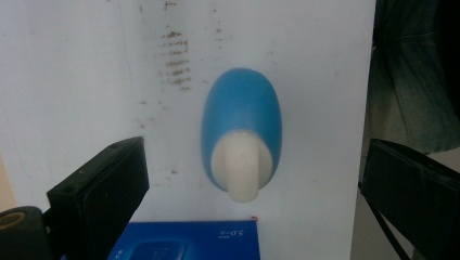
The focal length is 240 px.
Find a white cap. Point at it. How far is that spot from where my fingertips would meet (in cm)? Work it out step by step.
Where the fingertips would meet: at (250, 145), depth ≈ 11.4 cm
White cap: at (242, 165), depth ≈ 11.7 cm
Forward = object depth − fingertip depth = 11.7 − 11.4 = 0.3 cm
Right of the fingertips ≈ -0.4 cm
Down from the fingertips ≈ 1.0 cm
Straight-line distance = √(forward² + right² + down²) = √(0.3² + (-0.4)² + 1.0²) = 1.1 cm
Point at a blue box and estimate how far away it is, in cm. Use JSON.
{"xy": [215, 241], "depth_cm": 30.7}
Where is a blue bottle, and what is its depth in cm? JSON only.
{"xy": [242, 116], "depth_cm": 13.7}
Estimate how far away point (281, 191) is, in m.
0.33
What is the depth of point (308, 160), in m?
0.32
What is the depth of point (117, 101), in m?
0.31
